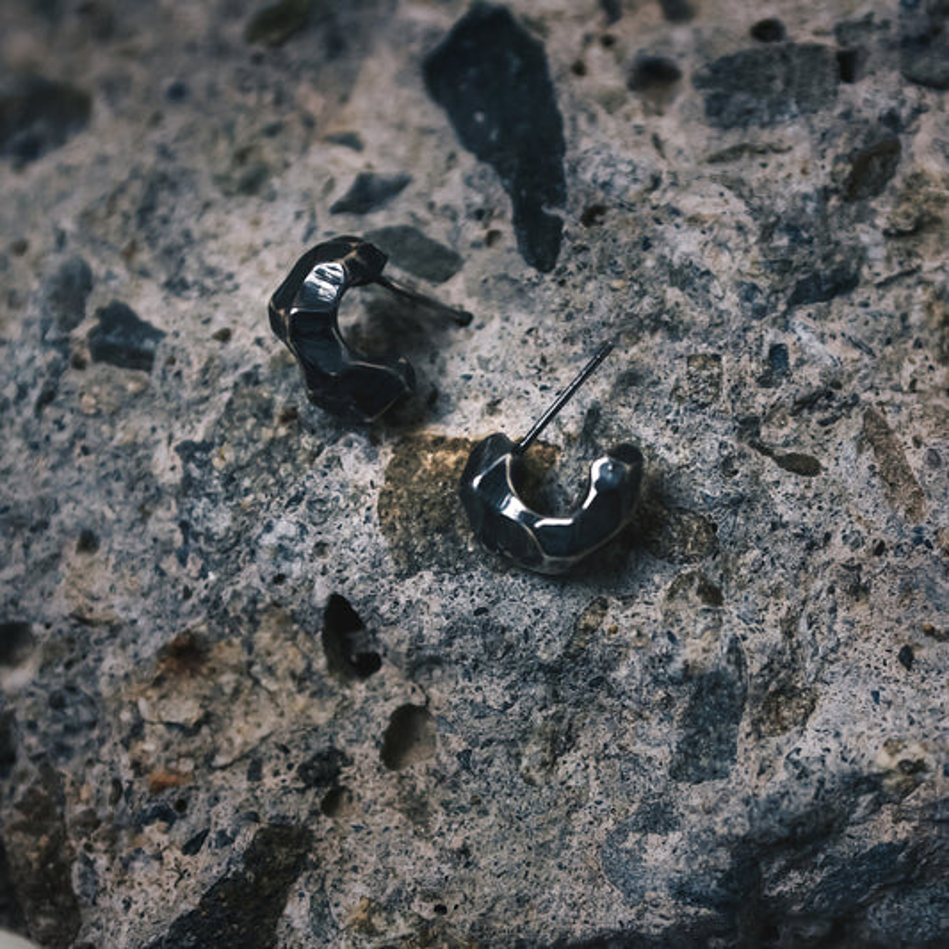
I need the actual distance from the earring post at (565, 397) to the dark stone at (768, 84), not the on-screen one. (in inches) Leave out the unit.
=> 1.3
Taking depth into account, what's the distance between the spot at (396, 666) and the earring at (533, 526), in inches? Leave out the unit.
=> 0.7
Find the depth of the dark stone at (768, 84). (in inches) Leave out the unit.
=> 5.4
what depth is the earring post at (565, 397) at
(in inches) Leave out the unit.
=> 5.0
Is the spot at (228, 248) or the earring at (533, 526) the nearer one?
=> earring at (533, 526)
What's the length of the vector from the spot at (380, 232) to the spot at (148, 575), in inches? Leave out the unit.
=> 1.4
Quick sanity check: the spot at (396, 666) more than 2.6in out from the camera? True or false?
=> True
